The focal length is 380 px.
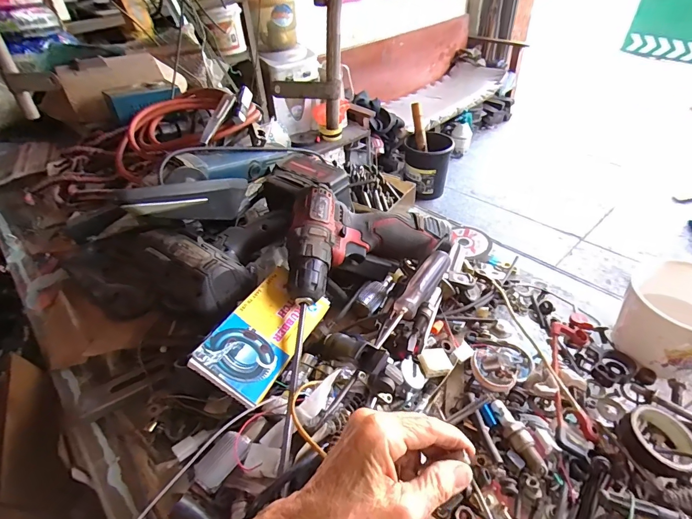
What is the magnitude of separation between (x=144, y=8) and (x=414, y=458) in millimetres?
1253

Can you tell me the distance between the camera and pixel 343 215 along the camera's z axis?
17.68 inches

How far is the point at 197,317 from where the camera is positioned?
0.416 meters

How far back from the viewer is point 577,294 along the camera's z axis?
1.552 ft

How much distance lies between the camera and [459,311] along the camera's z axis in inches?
17.79

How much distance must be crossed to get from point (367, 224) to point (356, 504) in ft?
0.964

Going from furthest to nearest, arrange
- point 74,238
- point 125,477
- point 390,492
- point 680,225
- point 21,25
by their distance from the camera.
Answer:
1. point 680,225
2. point 21,25
3. point 74,238
4. point 125,477
5. point 390,492

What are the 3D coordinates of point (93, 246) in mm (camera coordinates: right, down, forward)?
(-386, -20, 583)

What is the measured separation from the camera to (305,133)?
210.9 cm

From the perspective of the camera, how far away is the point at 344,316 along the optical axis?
1.427 ft

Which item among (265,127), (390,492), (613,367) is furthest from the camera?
(265,127)

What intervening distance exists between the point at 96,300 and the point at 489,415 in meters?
0.484

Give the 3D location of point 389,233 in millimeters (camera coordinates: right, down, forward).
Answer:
(52, -31, 450)

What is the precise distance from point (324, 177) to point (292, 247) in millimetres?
147

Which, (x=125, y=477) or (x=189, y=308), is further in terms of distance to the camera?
(x=189, y=308)

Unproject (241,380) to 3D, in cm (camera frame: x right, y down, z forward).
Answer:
(-9.4, 10.8, 34.0)

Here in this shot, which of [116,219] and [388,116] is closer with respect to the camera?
[116,219]

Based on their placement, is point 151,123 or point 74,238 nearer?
point 74,238

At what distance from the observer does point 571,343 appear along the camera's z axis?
1.366ft

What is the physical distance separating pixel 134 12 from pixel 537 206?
7.654 ft

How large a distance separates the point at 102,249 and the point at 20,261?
0.200 metres

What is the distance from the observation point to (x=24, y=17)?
3.393 ft

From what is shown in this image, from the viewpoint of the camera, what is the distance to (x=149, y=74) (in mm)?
937
